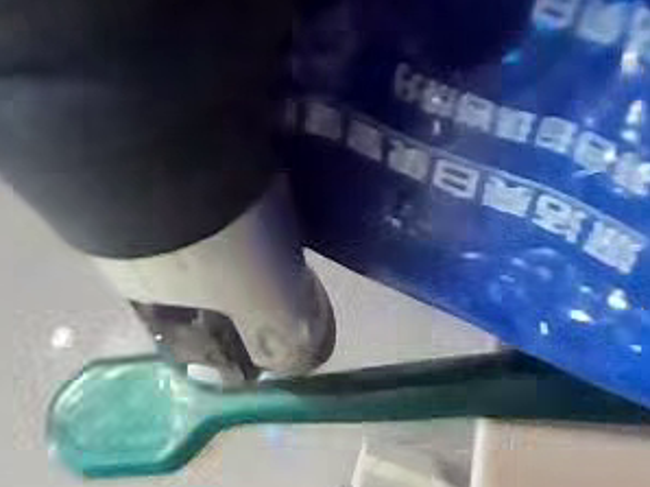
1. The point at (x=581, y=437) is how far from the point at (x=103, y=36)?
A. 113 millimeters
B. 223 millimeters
A.
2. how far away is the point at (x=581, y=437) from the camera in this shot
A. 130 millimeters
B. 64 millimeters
A.
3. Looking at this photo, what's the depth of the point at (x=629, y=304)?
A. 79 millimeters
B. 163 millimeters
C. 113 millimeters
A.
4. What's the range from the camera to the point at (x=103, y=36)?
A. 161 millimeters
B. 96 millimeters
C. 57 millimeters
C.
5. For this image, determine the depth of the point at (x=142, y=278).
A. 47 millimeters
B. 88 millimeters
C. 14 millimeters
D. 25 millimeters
B.
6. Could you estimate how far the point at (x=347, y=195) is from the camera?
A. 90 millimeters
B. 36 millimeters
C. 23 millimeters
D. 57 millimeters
A.
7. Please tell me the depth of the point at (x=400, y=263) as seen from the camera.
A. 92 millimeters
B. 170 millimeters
A.
